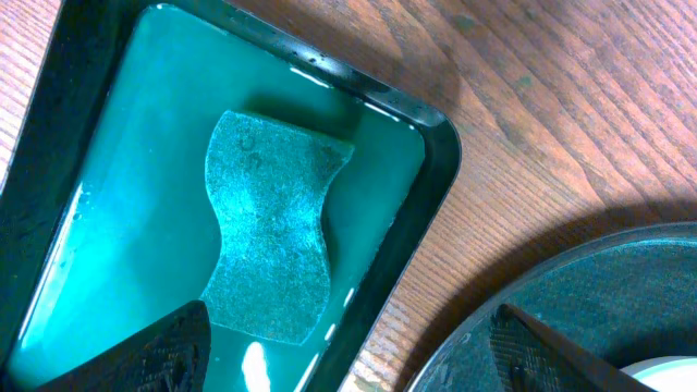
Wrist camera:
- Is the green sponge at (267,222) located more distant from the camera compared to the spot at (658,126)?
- no
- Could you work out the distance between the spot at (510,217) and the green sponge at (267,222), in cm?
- About 14.5 cm, straight-line.
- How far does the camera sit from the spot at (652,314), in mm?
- About 226 mm.
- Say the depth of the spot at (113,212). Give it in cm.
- I'd estimate 20.0 cm.
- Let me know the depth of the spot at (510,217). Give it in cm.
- 21.7 cm.
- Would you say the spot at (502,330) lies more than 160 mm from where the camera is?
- no
